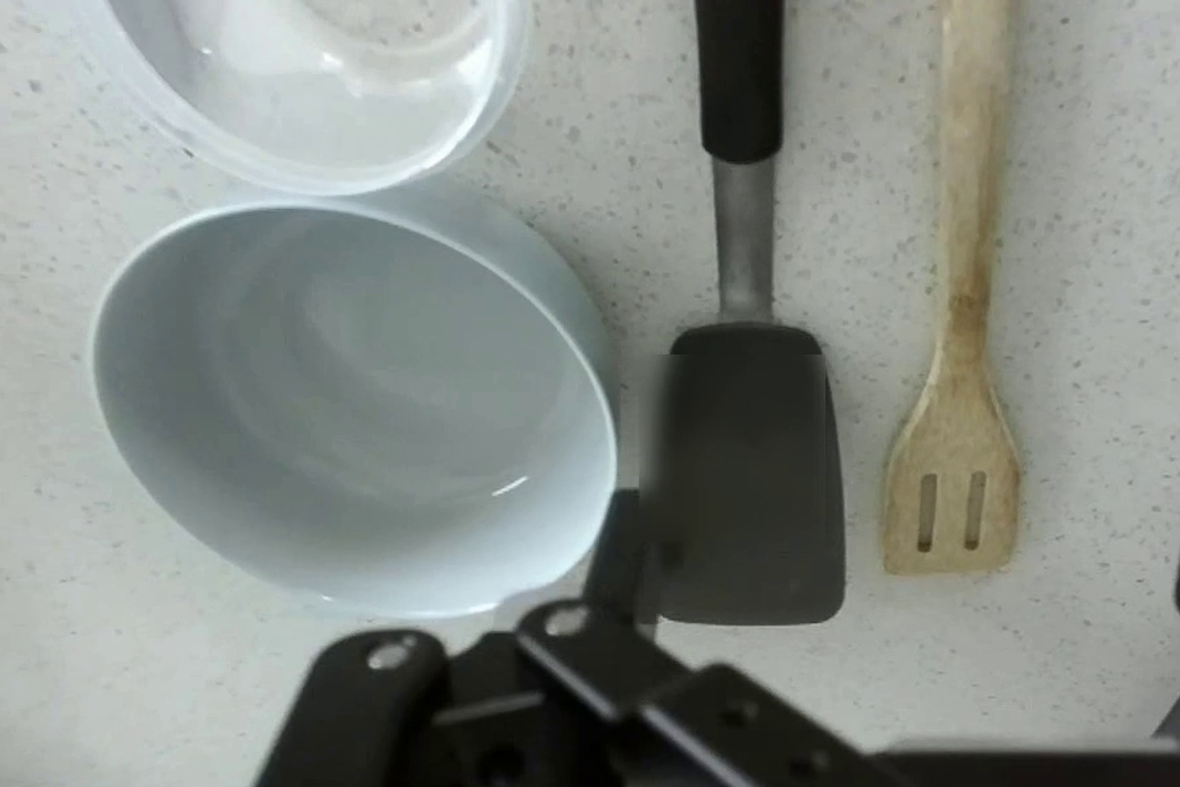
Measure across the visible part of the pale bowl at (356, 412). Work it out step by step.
Real span ≈ 17.3 cm
Edge pixels: (95, 325), (614, 483)
Apparent span = √((614 - 95)² + (483 - 325)²) = 543 px
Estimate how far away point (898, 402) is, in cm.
40.3
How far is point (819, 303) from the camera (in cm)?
37.6
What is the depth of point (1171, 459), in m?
0.42
